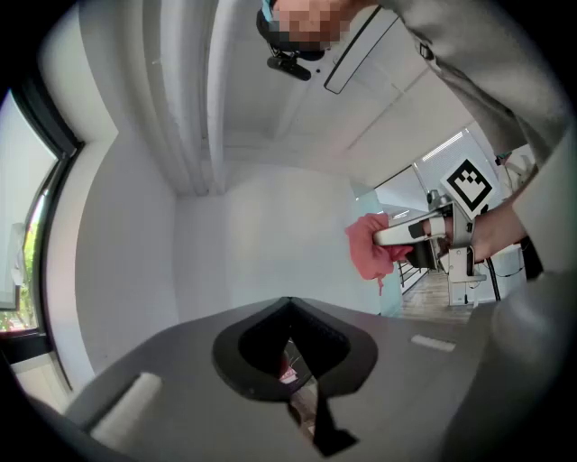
Query: the camera and the cloth @ 369,249 less than 4 inches apart?
1: No
2: Yes
Result: 1
Query: 3.8 inches — is the spot at 360,244 closer than that to the camera?
1: Yes
2: No
Result: 2
Query: What's the camera's distance to the spot at 404,244?
1: 8.9 inches
2: 4.3 inches
3: 6.2 inches
Result: 3
Query: Along the viewing direction, how far away is the spot at 208,279?
1: 409.7 inches
2: 44.9 inches
3: 196.1 inches
4: 93.8 inches
Result: 2
Query: Depth reading at the spot at 324,143?
1: 155.5 inches
2: 80.7 inches
Result: 2
Query: Can you tell how far the spot at 352,176 is from the camera?
1: 83.1 inches
2: 172.4 inches
Result: 1
